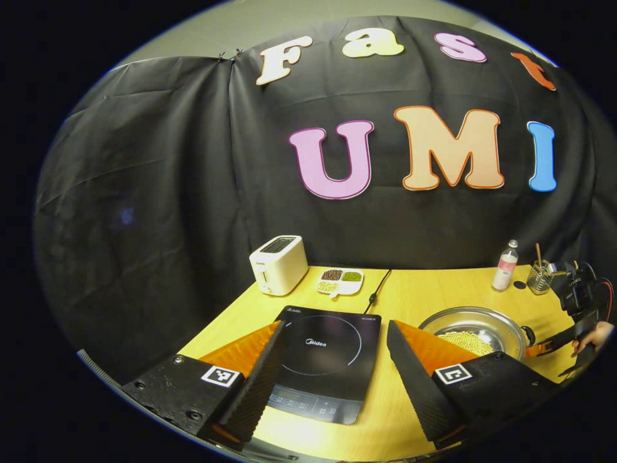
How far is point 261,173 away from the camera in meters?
0.764

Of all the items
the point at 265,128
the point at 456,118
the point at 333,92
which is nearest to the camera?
the point at 456,118

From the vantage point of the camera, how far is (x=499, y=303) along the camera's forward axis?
354 millimetres

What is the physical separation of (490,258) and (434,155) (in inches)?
18.12

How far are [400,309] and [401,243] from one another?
257 millimetres

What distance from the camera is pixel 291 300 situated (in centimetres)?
62.6

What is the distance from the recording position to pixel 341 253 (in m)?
0.743

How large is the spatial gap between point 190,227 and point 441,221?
2.928ft

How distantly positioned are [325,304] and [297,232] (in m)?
0.333

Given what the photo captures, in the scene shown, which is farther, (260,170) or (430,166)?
(260,170)

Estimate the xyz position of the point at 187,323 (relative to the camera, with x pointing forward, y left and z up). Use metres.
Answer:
(0.661, 0.518, -0.418)

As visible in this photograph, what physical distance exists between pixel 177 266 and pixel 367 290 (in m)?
0.693

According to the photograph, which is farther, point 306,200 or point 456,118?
point 306,200

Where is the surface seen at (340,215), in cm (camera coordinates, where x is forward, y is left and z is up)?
(68.8, -10.9, 6.4)

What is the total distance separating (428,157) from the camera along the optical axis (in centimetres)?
48.7

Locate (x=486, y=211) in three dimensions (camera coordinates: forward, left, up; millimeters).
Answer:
(464, -556, 77)

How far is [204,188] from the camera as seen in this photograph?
743 millimetres

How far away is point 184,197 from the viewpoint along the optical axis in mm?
674

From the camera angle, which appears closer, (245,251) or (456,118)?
(456,118)

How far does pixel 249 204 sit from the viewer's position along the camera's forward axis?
2.745ft

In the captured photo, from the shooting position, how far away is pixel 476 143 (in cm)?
39.4

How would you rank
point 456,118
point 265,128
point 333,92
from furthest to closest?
1. point 265,128
2. point 333,92
3. point 456,118

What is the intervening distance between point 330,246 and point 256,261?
0.920 ft
